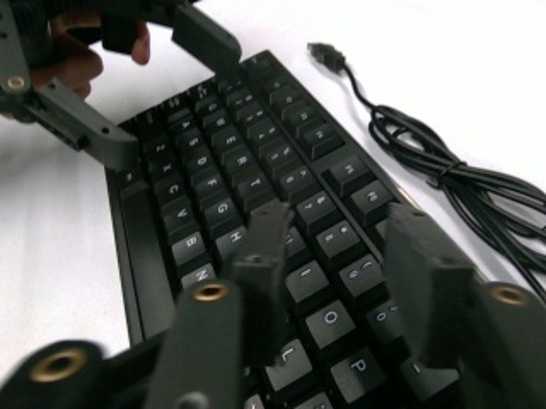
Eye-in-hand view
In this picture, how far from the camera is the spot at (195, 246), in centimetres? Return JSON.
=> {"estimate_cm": 16.7}
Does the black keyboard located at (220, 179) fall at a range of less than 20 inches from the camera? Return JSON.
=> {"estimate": true}
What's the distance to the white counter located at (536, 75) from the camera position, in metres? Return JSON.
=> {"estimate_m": 0.200}
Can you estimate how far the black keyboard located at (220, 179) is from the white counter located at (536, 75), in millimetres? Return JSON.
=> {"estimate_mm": 186}
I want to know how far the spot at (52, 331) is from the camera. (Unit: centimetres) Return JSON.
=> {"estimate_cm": 18.3}
